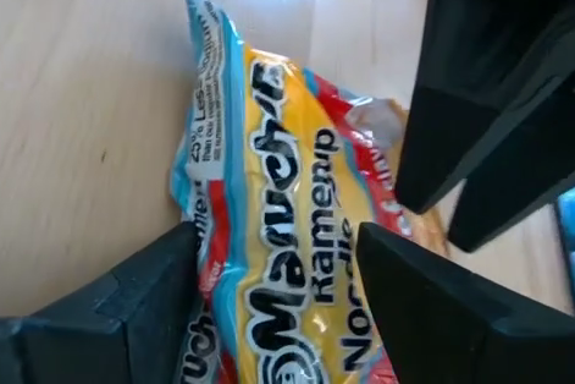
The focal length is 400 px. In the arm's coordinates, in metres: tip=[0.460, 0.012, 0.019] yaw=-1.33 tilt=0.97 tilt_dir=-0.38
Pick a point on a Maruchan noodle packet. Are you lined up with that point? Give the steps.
Maruchan noodle packet: pixel (282, 177)
Spot straight below the gripper: (275, 237)
Error right in the image ≈ -0.006 m
Error up in the image ≈ 0.013 m
Image right, in the arm's axes = (cos(yaw), sin(yaw)) = (cos(-1.33), sin(-1.33)) = (0.238, -0.971)
Image up, in the arm's axes = (-sin(yaw), cos(yaw)) = (0.971, 0.238)
Move = error right · image right + error up · image up = -0.006 · (0.238, -0.971) + 0.013 · (0.971, 0.238) = (0.011, 0.009) m
Target = tip + move = (0.460, 0.012) + (0.011, 0.009) = (0.471, 0.021) m
Length of the move = √(0.011² + 0.009²) = 0.014 m
Lined up (within 0.02 m)? 0.014 < 0.02, so yes
